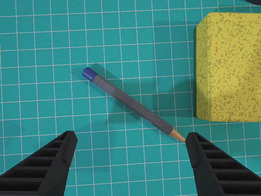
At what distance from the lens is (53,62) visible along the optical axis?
0.159 metres

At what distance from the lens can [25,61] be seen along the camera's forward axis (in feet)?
0.518

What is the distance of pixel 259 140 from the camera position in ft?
0.530

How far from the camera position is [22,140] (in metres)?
0.156

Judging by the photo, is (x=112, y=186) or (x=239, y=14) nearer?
(x=239, y=14)

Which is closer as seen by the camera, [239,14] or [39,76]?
[239,14]

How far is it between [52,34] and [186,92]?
153 millimetres

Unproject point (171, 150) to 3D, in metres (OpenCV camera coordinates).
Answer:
(0.042, 0.054, 0.159)

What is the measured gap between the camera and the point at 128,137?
158 millimetres

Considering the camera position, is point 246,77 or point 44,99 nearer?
point 246,77

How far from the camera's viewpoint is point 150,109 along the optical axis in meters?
0.160

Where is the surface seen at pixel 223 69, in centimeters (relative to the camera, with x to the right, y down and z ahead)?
(7.9, -2.4, 13.0)

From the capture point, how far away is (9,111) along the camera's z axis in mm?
156

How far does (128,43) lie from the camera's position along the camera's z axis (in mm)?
161

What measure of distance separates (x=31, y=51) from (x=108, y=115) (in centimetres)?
10.3

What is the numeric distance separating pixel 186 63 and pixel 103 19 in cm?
9.9

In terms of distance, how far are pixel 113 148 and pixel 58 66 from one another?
0.102 metres
